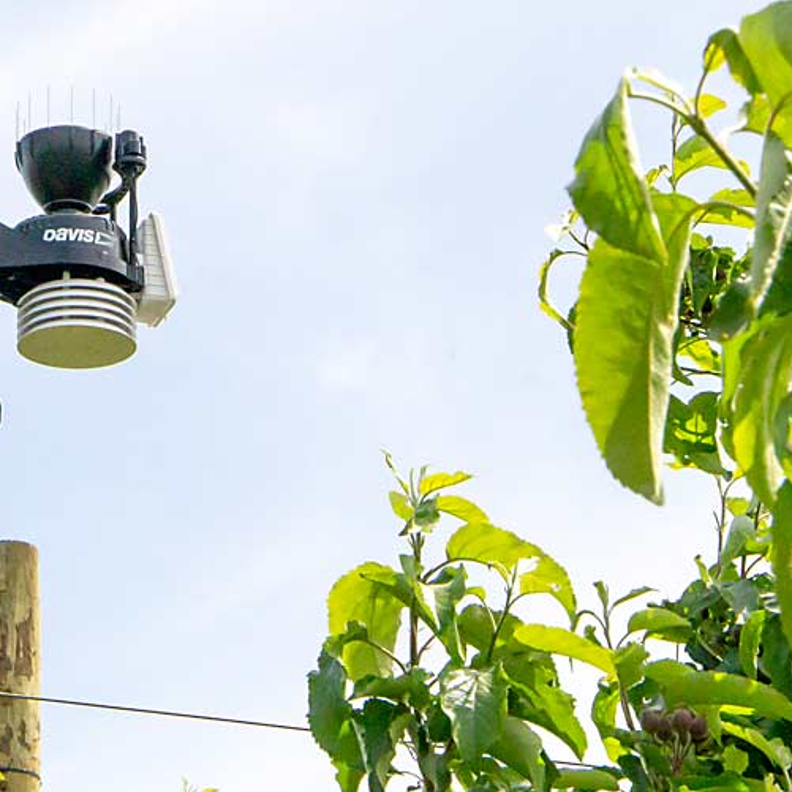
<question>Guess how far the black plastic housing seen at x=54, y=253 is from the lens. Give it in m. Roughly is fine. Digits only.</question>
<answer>4.9</answer>
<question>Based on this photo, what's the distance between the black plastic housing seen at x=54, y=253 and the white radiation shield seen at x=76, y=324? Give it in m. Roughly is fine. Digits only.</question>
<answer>0.2</answer>
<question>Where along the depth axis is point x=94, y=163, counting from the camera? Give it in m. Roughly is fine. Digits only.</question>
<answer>5.1</answer>
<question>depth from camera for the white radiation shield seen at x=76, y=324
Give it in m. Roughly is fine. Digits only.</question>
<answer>4.8</answer>
